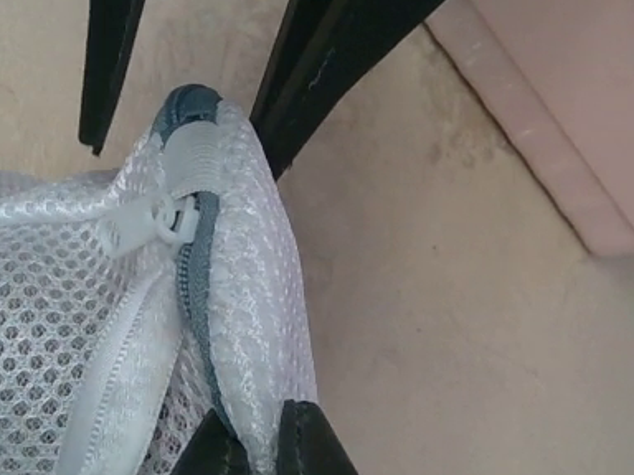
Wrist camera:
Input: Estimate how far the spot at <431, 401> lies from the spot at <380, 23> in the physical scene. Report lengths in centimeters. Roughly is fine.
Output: approx 25 centimeters
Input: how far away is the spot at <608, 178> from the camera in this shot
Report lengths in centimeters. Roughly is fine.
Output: About 42 centimeters from the camera.
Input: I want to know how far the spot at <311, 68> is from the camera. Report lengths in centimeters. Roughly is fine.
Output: About 13 centimeters from the camera.
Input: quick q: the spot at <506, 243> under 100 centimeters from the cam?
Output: Yes.
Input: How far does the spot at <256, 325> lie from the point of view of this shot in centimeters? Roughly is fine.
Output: I'd say 9 centimeters.
